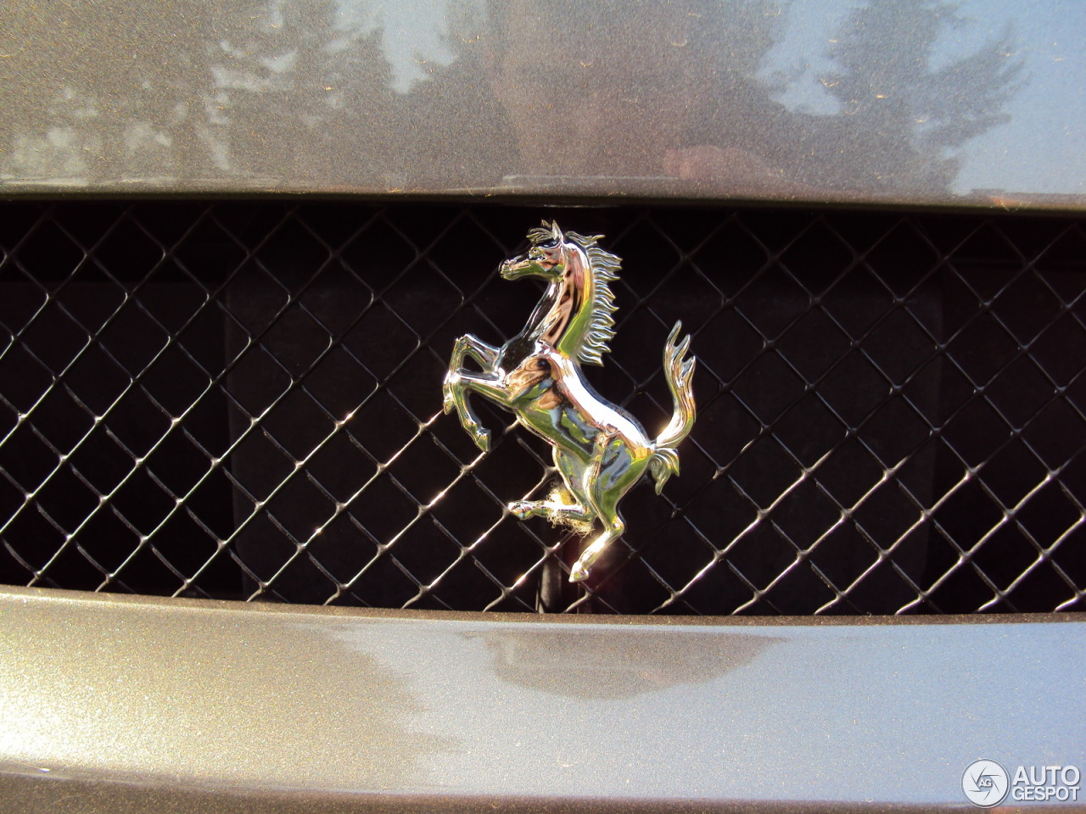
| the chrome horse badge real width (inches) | 3.1 |
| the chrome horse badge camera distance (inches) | 11.8 |
